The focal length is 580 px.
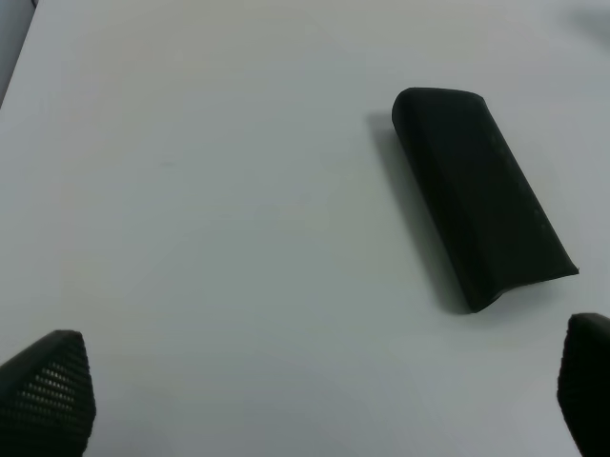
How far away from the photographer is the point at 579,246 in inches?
15.77

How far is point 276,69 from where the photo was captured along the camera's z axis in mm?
494

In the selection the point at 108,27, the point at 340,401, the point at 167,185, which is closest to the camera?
the point at 340,401

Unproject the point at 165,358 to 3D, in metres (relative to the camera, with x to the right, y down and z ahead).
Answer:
(-0.086, 0.078, 0.352)

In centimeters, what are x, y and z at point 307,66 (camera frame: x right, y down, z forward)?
(0.0, -14.0, 49.9)

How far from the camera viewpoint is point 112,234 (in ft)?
1.300

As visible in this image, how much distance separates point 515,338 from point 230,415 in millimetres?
180

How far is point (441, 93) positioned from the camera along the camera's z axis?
43.4 centimetres

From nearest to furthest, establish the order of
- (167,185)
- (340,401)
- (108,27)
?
(340,401) → (167,185) → (108,27)

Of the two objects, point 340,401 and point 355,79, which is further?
point 355,79

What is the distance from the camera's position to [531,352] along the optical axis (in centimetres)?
35.8

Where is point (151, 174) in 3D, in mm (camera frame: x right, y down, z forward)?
(-116, -41, 432)

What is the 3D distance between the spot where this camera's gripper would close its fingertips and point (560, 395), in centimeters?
4.9

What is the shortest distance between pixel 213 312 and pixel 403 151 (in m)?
0.188

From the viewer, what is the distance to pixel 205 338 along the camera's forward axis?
36.3cm

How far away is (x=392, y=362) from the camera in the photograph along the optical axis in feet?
1.167

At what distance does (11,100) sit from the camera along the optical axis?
46.5cm

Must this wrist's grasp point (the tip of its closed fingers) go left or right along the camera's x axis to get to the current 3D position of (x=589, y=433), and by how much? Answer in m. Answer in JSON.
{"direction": "right", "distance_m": 0.049}

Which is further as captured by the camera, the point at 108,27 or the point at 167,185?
the point at 108,27

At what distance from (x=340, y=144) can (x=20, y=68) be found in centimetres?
27.3

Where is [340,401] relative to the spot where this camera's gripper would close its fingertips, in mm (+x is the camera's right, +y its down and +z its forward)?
(16, 73, 223)

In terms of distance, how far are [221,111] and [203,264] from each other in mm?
139

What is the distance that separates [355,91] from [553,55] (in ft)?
0.581

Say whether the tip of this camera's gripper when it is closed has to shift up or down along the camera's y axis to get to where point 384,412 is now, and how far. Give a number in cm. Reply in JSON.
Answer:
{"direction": "down", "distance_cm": 7.8}

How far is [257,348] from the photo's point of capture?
36.1cm

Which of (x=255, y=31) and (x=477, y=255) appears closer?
(x=477, y=255)

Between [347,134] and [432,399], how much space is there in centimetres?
21.3
